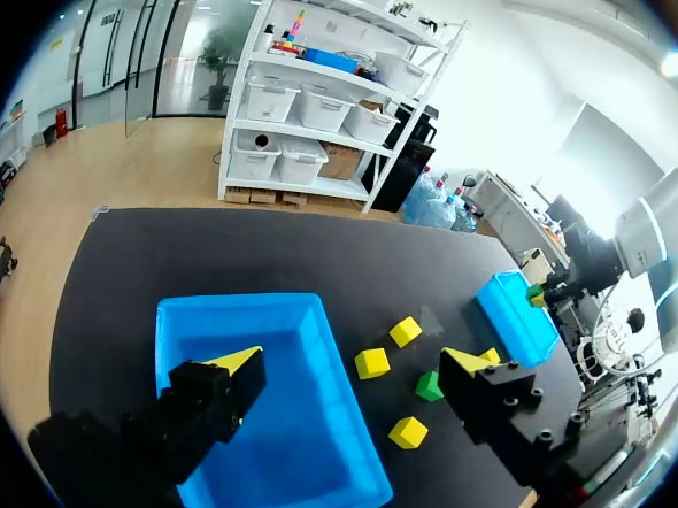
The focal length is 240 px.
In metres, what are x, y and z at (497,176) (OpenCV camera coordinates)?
(1.793, -0.915, 2.244)

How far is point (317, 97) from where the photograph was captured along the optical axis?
1154 millimetres

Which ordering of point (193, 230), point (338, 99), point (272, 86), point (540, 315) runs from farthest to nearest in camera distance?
point (338, 99)
point (272, 86)
point (540, 315)
point (193, 230)

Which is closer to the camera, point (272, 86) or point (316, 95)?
point (272, 86)

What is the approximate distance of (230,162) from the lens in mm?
1364

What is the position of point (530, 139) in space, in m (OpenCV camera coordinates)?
(2.544, -1.593, 2.226)

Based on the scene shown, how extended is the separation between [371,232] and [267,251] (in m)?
0.23

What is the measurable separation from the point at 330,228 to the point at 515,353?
46.5 centimetres

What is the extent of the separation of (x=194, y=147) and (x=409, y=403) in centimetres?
238.7

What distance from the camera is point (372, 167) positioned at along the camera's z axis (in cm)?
187.0

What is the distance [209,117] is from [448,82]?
2.67 m

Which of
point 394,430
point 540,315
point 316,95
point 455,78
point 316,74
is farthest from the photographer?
point 455,78

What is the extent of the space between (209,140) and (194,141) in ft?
0.51

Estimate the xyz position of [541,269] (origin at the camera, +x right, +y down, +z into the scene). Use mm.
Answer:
(1518, 100, 1343)

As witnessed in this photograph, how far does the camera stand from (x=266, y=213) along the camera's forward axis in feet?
1.38

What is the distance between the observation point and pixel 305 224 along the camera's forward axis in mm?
439

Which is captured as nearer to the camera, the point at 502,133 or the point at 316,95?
the point at 316,95

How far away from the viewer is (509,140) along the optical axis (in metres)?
2.23

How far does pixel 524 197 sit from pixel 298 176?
2577 millimetres

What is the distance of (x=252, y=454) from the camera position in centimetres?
16.9

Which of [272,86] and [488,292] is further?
[272,86]

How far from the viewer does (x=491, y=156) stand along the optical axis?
93.48 inches

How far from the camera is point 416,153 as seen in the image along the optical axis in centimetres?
165.7
